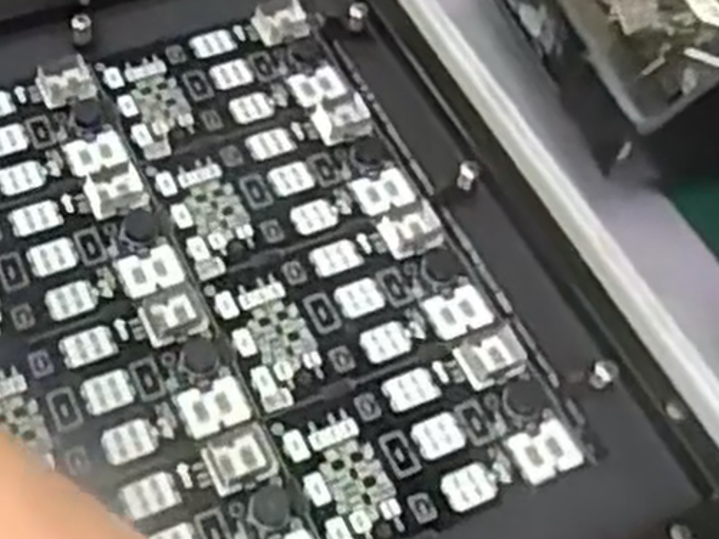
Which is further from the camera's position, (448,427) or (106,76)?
(106,76)

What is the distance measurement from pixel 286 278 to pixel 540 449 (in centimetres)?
10.6

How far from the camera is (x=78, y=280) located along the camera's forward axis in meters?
0.39

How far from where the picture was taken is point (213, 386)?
1.234 ft

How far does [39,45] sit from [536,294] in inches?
8.80

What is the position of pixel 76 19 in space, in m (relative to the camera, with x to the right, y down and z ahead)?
(-0.118, -0.105, 0.430)

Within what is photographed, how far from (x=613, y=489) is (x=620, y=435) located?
0.79 inches

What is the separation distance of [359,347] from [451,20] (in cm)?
16.3

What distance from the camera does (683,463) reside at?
394mm

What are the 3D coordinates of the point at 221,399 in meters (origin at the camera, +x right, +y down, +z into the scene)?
(-0.048, 0.045, 0.375)

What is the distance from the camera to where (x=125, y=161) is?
0.41 m

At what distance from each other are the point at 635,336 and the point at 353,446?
0.12 meters

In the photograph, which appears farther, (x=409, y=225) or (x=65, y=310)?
(x=409, y=225)

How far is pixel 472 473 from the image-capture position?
0.38 metres

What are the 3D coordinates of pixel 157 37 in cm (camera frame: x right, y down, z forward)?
(-8.7, -10.0, 44.9)

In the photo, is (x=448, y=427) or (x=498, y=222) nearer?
(x=448, y=427)

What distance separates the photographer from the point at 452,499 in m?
0.38

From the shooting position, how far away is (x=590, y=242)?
438 millimetres

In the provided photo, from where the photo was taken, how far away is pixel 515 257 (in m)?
0.43

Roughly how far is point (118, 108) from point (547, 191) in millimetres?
177

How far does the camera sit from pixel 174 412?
369mm
